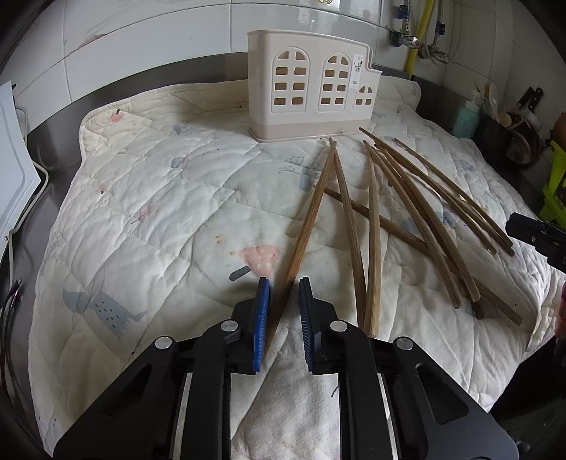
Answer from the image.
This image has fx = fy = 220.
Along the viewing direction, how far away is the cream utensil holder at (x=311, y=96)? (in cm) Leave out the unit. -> 23.0
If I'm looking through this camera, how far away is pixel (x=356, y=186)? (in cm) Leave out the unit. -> 20.2
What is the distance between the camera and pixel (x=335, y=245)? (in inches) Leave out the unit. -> 6.0
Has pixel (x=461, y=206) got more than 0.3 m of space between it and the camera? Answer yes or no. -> no
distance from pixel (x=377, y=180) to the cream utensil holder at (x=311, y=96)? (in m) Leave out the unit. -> 0.130
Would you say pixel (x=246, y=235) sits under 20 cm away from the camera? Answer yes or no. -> yes
